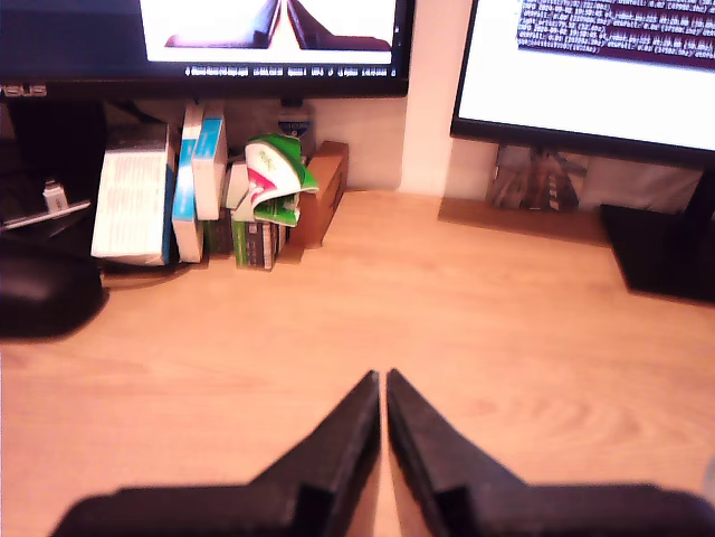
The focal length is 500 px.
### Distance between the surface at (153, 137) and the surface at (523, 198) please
39.2 cm

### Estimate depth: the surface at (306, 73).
44.8 cm

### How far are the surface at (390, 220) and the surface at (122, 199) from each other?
25.6 cm

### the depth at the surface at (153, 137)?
45.3 cm

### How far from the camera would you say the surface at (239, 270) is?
43.3 cm

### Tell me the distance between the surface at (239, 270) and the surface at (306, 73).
18.4 cm

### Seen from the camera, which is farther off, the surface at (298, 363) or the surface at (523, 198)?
the surface at (523, 198)

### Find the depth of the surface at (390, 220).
53.8 cm

